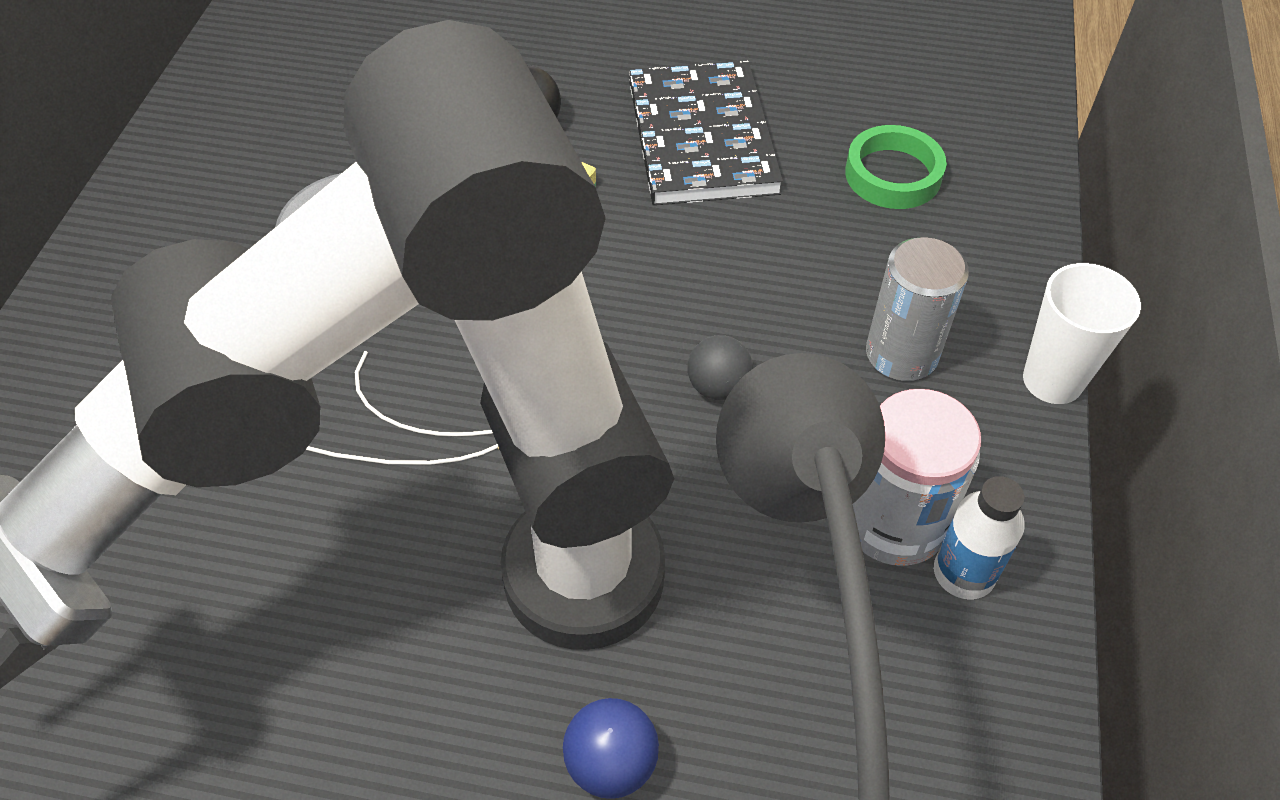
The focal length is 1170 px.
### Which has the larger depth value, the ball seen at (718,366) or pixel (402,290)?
ball seen at (718,366)

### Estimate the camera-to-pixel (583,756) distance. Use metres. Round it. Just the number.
0.78

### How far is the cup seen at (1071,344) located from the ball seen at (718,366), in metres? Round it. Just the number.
0.29

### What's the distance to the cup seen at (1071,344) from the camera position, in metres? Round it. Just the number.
0.96

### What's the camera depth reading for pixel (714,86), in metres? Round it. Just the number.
1.25

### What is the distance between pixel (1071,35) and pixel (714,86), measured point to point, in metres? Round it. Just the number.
0.43

